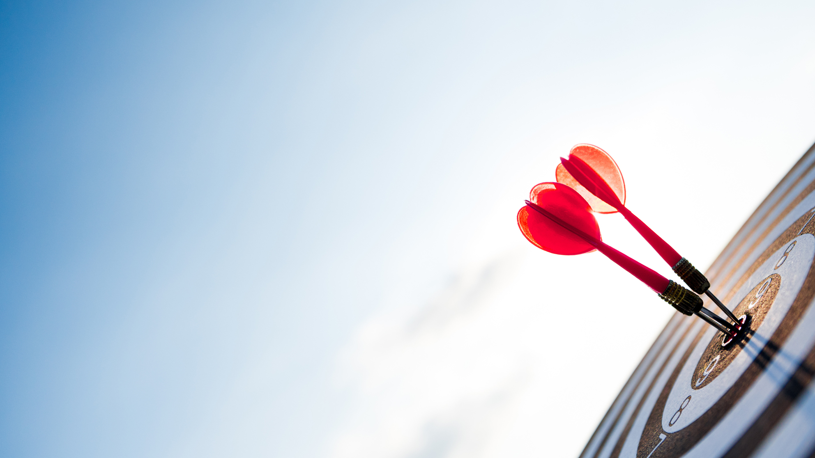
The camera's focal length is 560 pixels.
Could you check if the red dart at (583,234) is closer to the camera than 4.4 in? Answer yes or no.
no
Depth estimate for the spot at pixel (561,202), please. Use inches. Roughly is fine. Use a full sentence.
The estimated depth of the spot at pixel (561,202) from the camera is 10 in.
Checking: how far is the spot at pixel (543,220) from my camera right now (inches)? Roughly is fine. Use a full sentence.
The distance between the lens and the spot at pixel (543,220) is 9 in.
